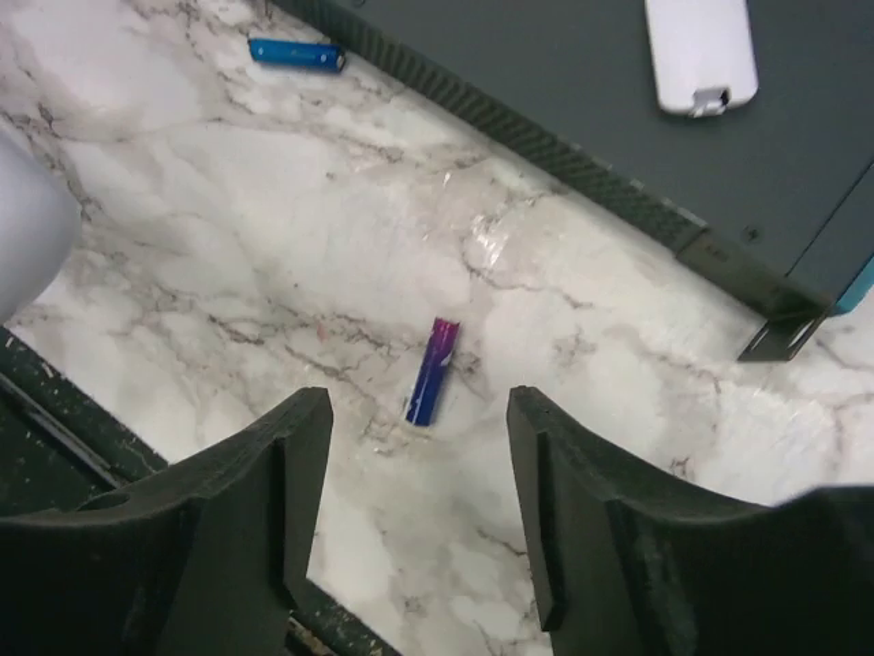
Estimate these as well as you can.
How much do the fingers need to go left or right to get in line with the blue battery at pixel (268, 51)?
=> 69mm left
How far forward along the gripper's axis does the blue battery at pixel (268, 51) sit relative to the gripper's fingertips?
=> roughly 165mm
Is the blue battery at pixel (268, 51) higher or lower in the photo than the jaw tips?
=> higher
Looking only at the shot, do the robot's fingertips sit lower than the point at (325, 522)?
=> no
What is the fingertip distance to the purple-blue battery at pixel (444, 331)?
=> roughly 67mm
